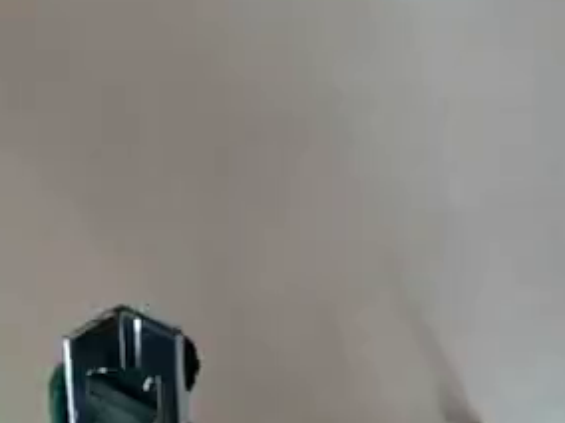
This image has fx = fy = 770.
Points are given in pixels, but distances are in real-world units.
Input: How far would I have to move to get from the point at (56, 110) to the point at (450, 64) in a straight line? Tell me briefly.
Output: About 25.5 centimetres apart.
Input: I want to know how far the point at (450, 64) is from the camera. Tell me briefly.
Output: Approximately 50.7 centimetres.
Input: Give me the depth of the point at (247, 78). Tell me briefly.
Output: Around 50.1 centimetres.
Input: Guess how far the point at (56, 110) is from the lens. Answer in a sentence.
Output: It's roughly 50.3 centimetres from the lens.
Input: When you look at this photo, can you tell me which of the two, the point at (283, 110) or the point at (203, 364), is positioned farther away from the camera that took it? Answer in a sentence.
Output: The point at (203, 364) is the farther one.
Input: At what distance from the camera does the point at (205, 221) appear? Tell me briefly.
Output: 57.4 centimetres from the camera.
